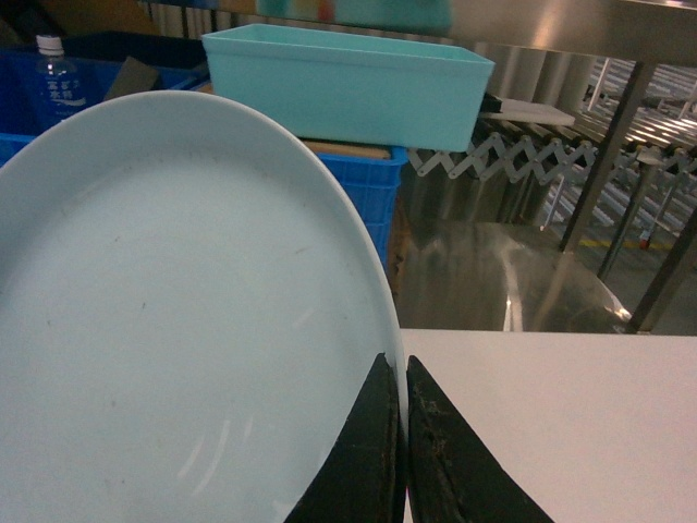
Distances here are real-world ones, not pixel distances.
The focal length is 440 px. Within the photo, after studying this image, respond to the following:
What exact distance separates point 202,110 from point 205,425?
8.8 centimetres

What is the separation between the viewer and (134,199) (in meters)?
0.144

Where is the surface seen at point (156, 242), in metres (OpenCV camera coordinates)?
(-0.064, -0.009, 0.140)

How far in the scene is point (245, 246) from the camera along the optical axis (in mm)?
129

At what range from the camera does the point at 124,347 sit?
0.136 metres

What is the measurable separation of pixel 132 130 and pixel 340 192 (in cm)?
8.0

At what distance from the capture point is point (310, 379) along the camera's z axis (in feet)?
0.374

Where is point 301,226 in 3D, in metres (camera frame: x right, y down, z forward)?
(-0.015, -0.012, 0.122)

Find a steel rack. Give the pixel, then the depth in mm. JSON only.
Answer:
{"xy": [610, 131], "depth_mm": 1186}

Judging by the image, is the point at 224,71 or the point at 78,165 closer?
the point at 78,165

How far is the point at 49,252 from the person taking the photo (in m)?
0.148

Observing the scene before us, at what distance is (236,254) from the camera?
0.426ft

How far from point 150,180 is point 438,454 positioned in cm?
12.4

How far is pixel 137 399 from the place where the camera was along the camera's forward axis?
0.131m

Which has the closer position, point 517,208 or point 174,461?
point 174,461

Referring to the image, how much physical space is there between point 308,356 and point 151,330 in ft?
0.176

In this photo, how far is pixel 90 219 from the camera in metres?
0.147

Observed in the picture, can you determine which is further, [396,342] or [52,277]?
[52,277]

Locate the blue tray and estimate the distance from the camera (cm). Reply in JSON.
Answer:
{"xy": [376, 192], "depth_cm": 51.6}
